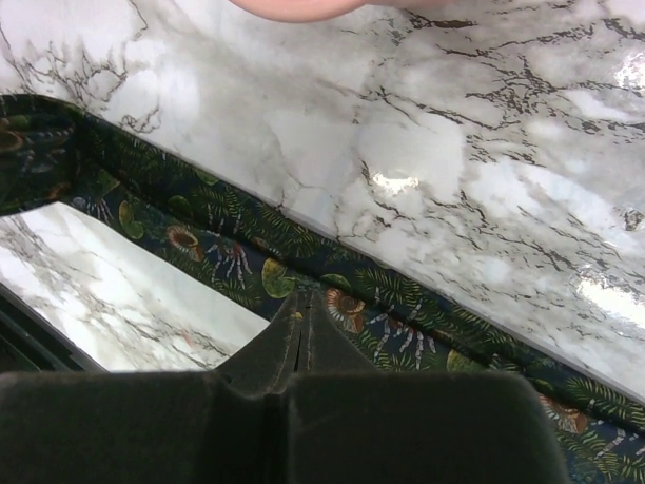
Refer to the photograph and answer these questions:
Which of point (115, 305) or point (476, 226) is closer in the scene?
point (476, 226)

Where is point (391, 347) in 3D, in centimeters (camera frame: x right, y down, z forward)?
(3.0, 4.6, 18.0)

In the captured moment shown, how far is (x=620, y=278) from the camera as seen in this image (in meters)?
0.139

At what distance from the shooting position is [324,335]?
102 mm

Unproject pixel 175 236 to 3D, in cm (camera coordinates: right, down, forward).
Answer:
(-7.6, -0.3, 21.3)

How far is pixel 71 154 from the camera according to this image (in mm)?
218

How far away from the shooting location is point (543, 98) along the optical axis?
131 mm

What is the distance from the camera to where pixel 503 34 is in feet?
0.424

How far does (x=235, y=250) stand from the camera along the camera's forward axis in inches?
7.92

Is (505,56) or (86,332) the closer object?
(505,56)

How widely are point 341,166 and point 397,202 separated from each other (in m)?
0.027

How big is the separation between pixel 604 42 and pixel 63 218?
295mm

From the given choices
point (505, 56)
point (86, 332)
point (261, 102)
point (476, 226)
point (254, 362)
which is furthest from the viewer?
point (86, 332)

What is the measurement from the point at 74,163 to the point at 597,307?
25.3 centimetres

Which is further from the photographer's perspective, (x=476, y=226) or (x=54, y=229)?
(x=54, y=229)

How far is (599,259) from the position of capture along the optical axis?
0.458 feet

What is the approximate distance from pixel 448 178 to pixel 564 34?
0.055m

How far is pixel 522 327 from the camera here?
0.524ft

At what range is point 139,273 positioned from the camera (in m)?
0.253

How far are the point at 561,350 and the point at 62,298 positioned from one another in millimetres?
322

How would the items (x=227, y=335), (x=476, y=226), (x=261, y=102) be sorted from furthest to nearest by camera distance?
(x=227, y=335) → (x=261, y=102) → (x=476, y=226)

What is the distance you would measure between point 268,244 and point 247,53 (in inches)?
3.24

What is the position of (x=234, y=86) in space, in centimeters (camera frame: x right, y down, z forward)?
(-3.8, -6.6, 17.8)
